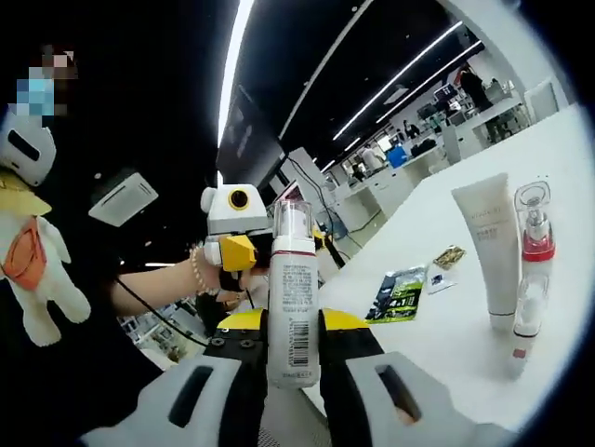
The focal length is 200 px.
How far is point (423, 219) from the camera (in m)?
0.566
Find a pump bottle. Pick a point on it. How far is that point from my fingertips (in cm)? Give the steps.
Where the fingertips would meet: pixel (311, 304), depth ~ 12.8 cm
Pump bottle: pixel (294, 317), depth ~ 9.8 cm
Ahead = object depth - fingertip depth = 9.8 - 12.8 = -3.0 cm
Right of the fingertips ~ -1.2 cm
Down from the fingertips ~ -0.5 cm
Straight-line distance = sqrt(ahead**2 + right**2 + down**2) = sqrt((-3.0)**2 + (-1.2)**2 + (-0.5)**2) = 3.3 cm
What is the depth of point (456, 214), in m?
0.425
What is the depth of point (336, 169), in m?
5.734
